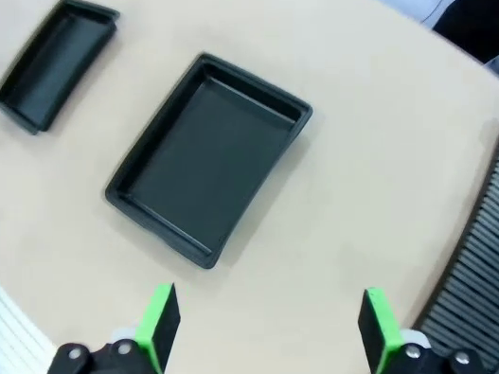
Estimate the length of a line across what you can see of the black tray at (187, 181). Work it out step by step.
Actual size ≈ 18.7 cm
Opposite edges: (155, 233), (256, 77)
Size in pixels = √((256 − 155)² + (233 − 77)²) = 186 px
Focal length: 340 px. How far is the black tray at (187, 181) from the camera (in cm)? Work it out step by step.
Depth = focal length × actual size ÷ size in pixels = 340 × 18.7 ÷ 186 = 34.2 cm
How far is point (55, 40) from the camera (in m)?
0.39
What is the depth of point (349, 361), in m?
0.31
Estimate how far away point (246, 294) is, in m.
0.33
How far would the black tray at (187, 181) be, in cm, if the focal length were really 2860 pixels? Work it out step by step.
Depth = focal length × actual size ÷ size in pixels = 2860 × 18.7 ÷ 186 = 287.5 cm
